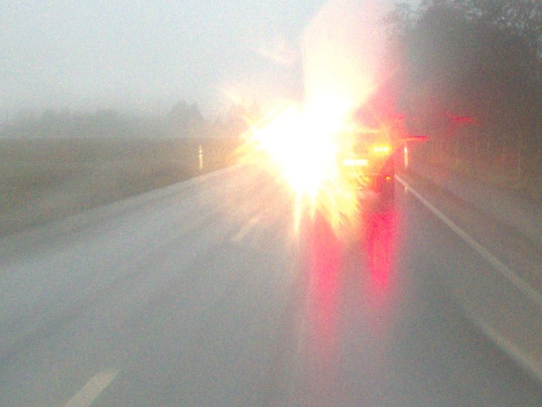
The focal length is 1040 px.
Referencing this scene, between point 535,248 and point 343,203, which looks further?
point 343,203

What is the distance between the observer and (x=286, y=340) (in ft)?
25.7

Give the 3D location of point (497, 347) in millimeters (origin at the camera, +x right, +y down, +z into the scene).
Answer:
(1641, 989, 7501)

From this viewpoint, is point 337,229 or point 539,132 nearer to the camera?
point 337,229

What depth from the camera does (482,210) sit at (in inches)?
848

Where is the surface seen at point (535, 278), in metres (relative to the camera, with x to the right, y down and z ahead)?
(3.07, 0.83, 11.97)

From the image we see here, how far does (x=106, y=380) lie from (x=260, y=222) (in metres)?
11.5

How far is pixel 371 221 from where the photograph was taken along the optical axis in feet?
71.3

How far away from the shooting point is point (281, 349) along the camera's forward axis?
7537 mm

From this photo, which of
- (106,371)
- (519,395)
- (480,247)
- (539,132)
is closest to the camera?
(519,395)

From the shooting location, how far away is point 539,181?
31.1 m

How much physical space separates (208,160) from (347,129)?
22.7m

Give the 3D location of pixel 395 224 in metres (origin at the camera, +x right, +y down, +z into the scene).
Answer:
(2.61, 0.42, 21.71)

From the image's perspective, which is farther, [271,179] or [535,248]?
[271,179]

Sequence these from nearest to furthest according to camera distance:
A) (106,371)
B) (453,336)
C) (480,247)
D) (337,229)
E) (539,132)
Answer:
(106,371)
(453,336)
(480,247)
(337,229)
(539,132)

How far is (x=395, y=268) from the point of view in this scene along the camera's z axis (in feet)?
70.7

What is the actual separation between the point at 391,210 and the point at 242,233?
6485 millimetres

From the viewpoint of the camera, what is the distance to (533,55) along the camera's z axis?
38291 millimetres

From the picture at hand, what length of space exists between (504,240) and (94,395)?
10035 mm

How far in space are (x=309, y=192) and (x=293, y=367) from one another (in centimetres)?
1489

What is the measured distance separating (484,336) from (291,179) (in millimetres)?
13910

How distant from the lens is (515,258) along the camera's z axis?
1296 centimetres

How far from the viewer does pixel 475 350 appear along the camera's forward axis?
741 centimetres
